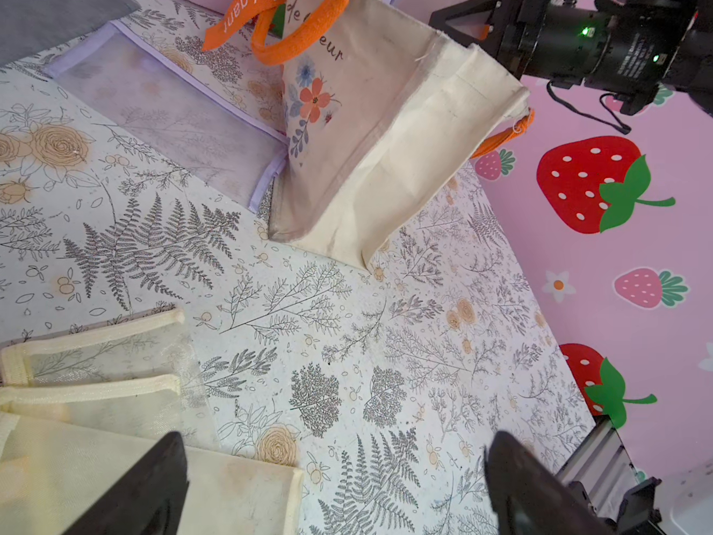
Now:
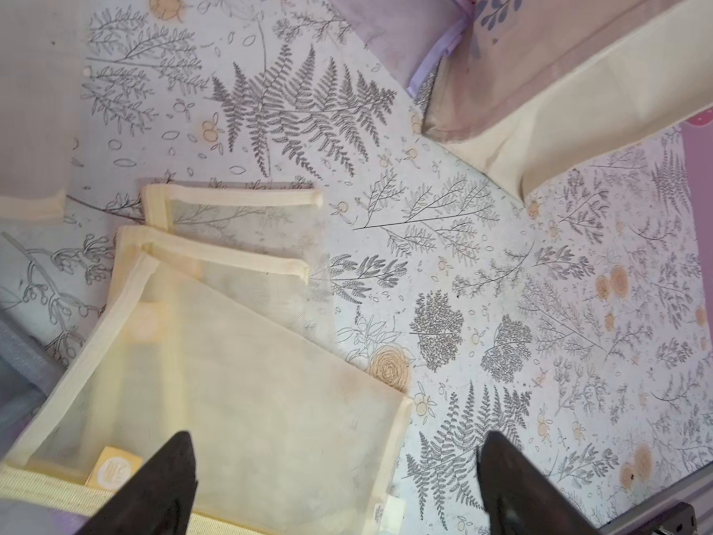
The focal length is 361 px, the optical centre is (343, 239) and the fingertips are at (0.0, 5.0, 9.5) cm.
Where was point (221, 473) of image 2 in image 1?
out of view
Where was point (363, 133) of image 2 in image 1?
[215, 251]
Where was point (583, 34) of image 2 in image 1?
[346, 155]
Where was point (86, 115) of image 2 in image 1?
out of view
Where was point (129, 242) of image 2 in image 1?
out of view
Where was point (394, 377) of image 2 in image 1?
[283, 455]
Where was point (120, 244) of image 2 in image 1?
out of view
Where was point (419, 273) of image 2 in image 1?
[289, 354]
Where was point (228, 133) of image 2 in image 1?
[84, 282]
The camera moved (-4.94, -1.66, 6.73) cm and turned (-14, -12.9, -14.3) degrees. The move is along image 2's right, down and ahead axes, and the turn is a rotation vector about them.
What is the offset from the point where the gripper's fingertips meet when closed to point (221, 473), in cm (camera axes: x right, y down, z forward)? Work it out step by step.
Same point in image 1: out of view, so can't triangulate
Depth by eye ≈ 22.1 cm
Right of the camera ≈ -7.4 cm
Down from the camera ≈ 13.4 cm
From the fingertips = (right, down, depth) - fingertips = (-7.4, 13.4, 22.1) - (0.0, 5.0, 9.5) = (-7.4, 8.4, 12.6) cm
Would the fingertips close on that exact spot? no
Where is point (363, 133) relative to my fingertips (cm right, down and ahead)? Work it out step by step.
Same point in image 1: (215, 251)
Lens distortion: small
With the camera's turn undone = (215, 251) rotated by (14, 12.9, 14.3) degrees = (310, 142)
Shift in x = 310 - 363 = -53 px
Pixels from centre = 310 - 343 = -33 px
Depth = (focal length × move right - pixels from centre × move ahead) / shift = (361 × (-4.94) - (-33) × 6.73) / (-53) = (-1783.34 - (-222.09)) / (-53) = -1561.25 / (-53) = 29.5 cm
Right of the camera ≈ 1.7 cm
Down from the camera ≈ -8.1 cm
From the fingertips = (right, down, depth) - fingertips = (1.7, -8.1, 29.5) - (0.0, 5.0, 9.5) = (1.7, -13.1, 20.0) cm
Would the fingertips close on that exact spot? no
